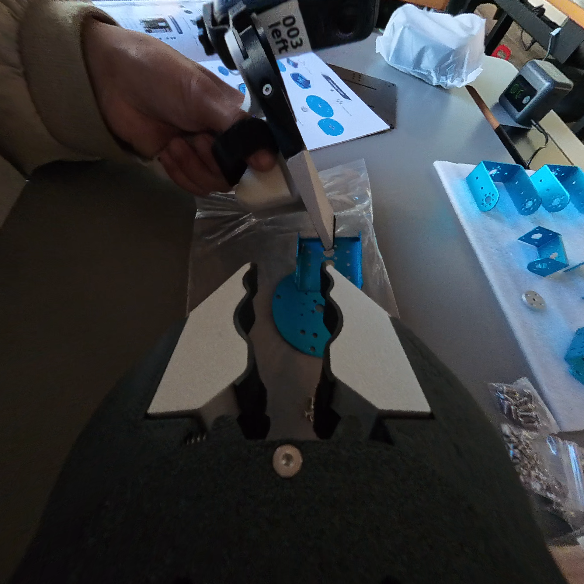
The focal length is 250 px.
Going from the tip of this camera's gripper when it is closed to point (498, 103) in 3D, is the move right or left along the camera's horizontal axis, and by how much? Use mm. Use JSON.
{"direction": "right", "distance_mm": 375}

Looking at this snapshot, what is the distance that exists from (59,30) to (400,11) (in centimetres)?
51.4

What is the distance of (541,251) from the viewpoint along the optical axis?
0.273 metres

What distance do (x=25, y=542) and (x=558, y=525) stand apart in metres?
0.317

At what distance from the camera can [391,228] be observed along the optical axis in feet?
0.863

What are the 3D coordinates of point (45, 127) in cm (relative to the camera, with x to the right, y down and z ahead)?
(-19.1, -12.7, 19.0)

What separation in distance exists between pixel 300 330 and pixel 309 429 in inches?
2.74

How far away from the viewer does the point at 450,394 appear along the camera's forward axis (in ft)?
0.217

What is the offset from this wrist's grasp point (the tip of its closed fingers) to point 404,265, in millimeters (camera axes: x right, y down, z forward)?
(113, -12, 91)

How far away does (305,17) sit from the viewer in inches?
6.63

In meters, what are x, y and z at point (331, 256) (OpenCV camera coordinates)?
(0.028, -0.025, 0.174)

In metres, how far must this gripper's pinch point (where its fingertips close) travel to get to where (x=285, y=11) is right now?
0.174

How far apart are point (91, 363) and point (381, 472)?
19.2 cm

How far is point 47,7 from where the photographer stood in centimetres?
15.6

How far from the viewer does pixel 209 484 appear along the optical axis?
1.82 inches

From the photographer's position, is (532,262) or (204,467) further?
(532,262)

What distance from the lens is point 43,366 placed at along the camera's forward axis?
159mm

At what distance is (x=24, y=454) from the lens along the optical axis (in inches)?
5.47

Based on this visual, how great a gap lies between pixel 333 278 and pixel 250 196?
0.308 ft

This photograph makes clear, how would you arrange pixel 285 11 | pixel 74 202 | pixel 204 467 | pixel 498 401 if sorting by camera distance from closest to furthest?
pixel 204 467
pixel 285 11
pixel 498 401
pixel 74 202

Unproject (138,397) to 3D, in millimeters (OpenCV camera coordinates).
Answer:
(-41, 28, 65)

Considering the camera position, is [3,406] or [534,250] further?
[534,250]

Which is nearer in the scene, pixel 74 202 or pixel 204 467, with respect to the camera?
pixel 204 467

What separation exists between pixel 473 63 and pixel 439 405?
588 mm

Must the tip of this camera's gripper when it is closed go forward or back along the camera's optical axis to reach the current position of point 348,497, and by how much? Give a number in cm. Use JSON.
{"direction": "back", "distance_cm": 10.8}

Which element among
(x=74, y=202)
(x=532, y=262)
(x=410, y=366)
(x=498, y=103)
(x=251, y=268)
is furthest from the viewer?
(x=498, y=103)

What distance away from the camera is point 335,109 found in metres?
0.345
